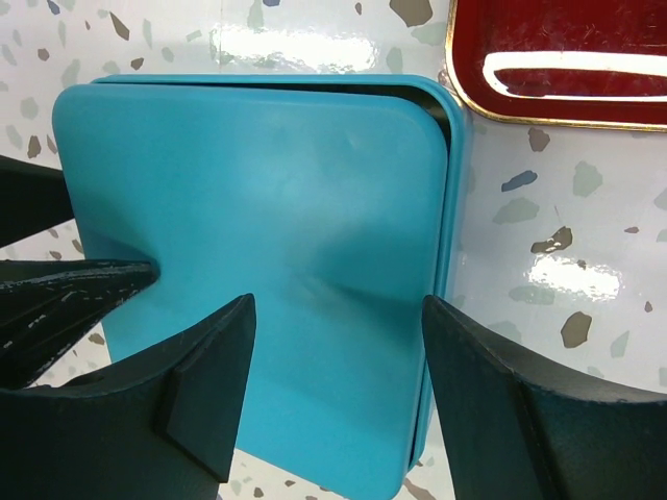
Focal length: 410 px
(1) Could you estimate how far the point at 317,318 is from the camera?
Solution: roughly 0.171 meters
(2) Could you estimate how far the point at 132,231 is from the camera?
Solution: roughly 0.197 meters
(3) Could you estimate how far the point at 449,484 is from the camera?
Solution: roughly 0.260 meters
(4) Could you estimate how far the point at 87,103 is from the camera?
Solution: roughly 0.180 meters
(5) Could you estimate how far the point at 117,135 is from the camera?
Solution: roughly 0.180 meters
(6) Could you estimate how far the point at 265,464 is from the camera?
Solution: roughly 0.317 meters
